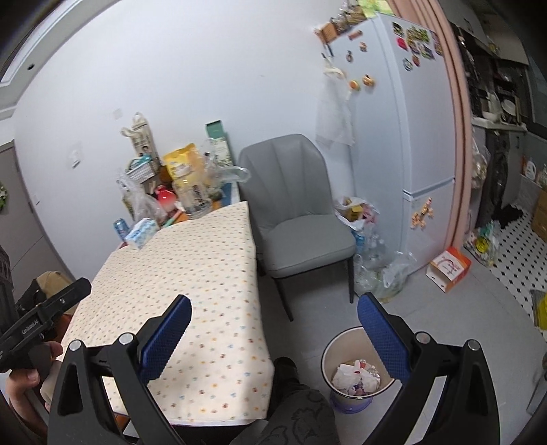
When the surface at [147, 342] and the surface at [345, 196] are compared by distance to the camera, the closer is the surface at [147, 342].
Of the pair the surface at [100, 274] and the surface at [127, 363], the one farther out is the surface at [100, 274].
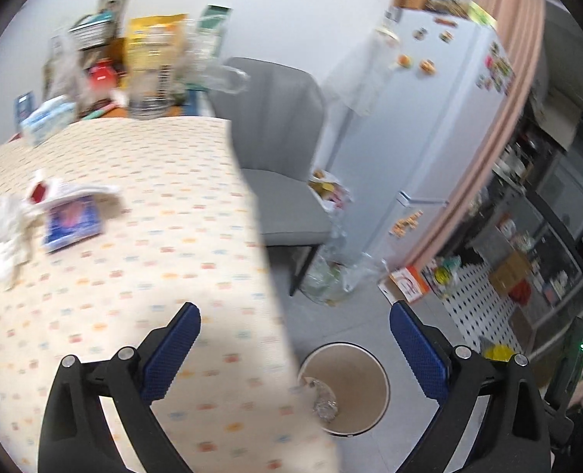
When the surface at [232, 274] and the surface at [356, 331] are compared by distance to the camera, the closer is the surface at [232, 274].
Of the pair the surface at [424, 134] and the surface at [189, 112], the one farther out is the surface at [424, 134].
